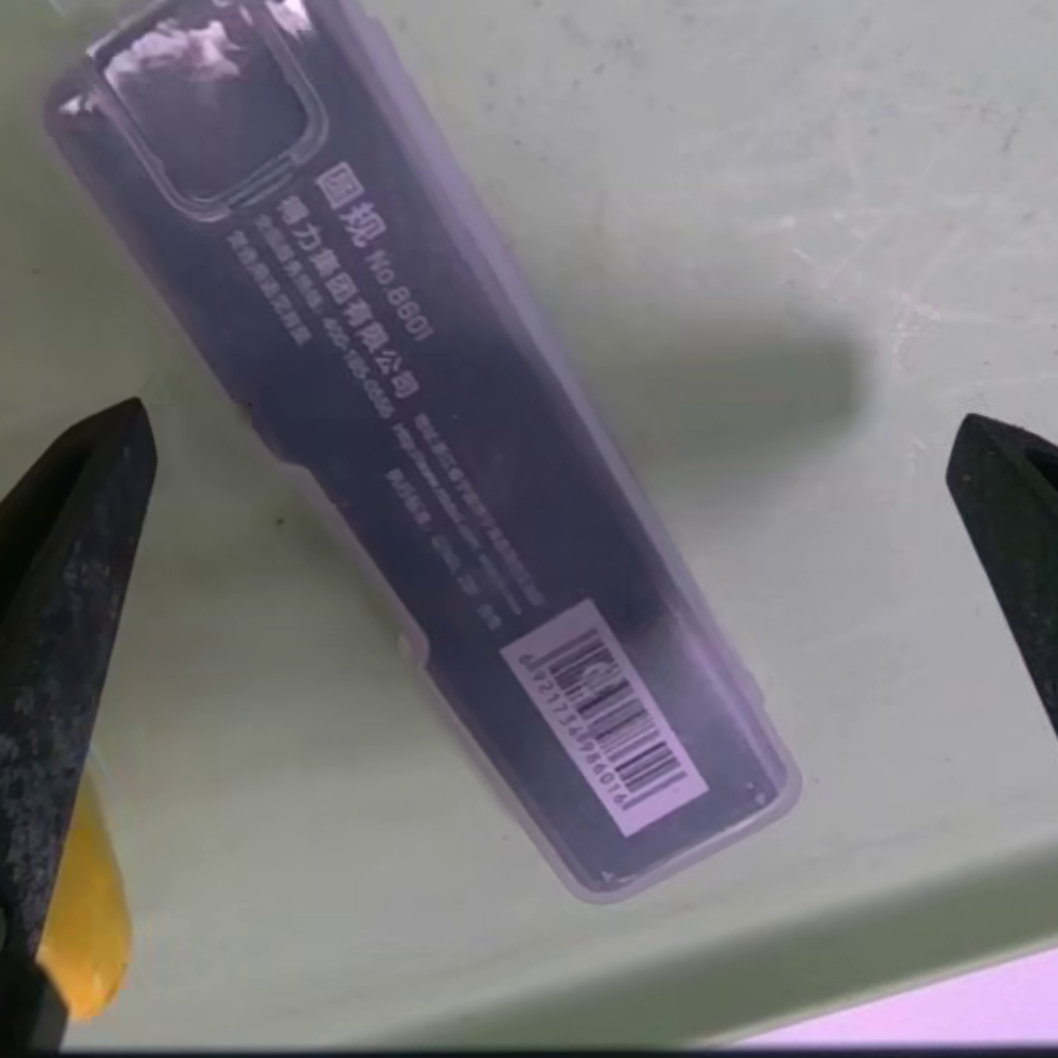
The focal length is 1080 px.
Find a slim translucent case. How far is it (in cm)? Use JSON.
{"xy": [254, 150], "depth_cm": 11.0}
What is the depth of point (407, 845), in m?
0.158
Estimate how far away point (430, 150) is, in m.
0.113
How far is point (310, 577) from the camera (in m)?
0.142
